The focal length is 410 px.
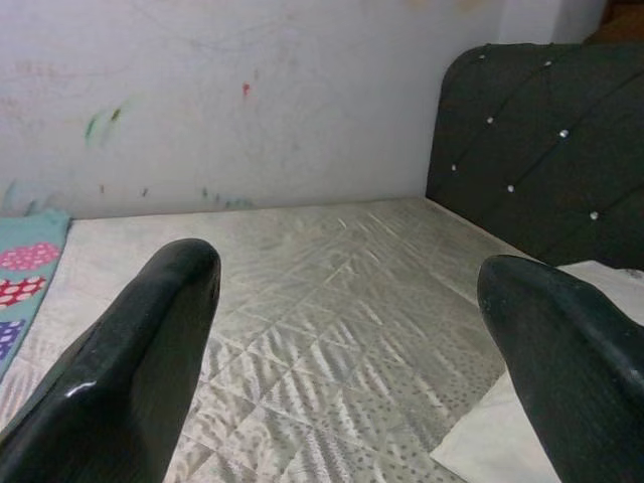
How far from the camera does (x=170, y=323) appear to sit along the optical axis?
7.1 centimetres

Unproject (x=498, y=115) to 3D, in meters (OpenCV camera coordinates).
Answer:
(0.509, -0.368, 1.217)

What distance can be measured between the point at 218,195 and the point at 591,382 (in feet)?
4.435

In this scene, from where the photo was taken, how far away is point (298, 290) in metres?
0.925

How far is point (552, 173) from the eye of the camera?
1.070 meters

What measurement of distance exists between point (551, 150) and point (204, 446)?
1.047 metres

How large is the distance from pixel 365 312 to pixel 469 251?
1.545 feet

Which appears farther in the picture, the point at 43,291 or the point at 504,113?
the point at 504,113

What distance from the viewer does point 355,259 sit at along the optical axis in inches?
42.65

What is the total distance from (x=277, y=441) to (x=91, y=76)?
3.530 ft

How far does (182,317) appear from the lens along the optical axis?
3.00 inches

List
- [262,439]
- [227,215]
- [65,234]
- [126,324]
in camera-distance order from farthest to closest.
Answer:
[227,215] > [65,234] > [262,439] > [126,324]

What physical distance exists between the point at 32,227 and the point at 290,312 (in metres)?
0.777

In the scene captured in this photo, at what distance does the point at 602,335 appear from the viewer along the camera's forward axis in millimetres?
65

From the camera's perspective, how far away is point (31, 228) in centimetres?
108.4

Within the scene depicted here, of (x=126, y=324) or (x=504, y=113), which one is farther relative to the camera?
(x=504, y=113)

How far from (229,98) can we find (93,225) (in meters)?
0.547

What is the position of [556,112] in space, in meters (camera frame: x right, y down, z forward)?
(0.586, -0.324, 1.045)

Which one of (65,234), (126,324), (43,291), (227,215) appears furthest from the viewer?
(227,215)

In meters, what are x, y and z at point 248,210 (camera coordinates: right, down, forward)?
(-0.263, -0.094, 1.358)

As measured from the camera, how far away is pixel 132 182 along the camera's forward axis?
4.091ft

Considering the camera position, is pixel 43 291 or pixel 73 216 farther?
pixel 73 216

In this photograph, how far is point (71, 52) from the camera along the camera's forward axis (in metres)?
1.077
